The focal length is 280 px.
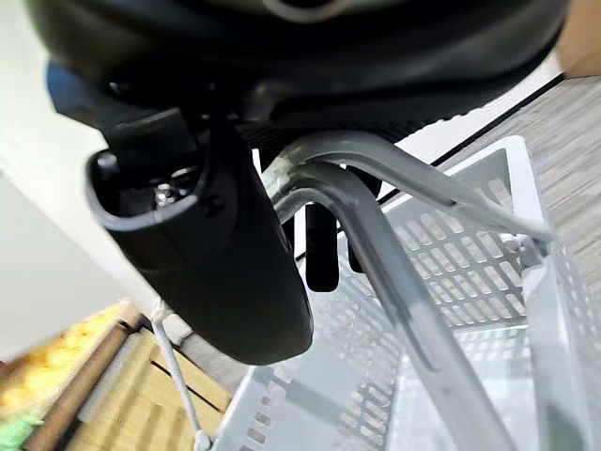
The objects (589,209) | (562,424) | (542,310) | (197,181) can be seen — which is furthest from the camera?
(589,209)

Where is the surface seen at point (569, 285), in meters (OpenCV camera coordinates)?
(0.154, 0.029, 0.160)

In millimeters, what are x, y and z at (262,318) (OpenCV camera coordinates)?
(-9, 19, 66)

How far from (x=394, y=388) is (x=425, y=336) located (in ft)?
1.161

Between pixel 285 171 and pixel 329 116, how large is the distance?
2.1 cm

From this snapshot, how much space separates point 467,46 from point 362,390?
37.8cm

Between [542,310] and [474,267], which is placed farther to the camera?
[474,267]

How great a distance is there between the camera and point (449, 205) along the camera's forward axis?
0.090 meters

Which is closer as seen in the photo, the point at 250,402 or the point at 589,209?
the point at 250,402

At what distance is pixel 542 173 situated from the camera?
46.63 inches

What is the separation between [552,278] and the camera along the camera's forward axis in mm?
150

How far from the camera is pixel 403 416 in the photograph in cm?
33.6

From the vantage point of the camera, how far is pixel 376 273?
2.76 inches

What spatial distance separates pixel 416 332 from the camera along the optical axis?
0.069 m

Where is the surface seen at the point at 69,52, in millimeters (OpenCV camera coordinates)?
(-37, -29, 45)

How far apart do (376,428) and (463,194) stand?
1.134 ft

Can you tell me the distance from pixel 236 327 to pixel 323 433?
1.041ft

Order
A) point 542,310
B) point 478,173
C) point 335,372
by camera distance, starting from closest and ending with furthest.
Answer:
point 542,310 → point 478,173 → point 335,372

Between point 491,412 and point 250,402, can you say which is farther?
point 250,402

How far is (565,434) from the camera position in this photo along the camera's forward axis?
0.378ft

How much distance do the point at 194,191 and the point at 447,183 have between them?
7.2 cm

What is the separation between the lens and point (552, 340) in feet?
0.447

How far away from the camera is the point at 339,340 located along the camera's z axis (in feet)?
1.183
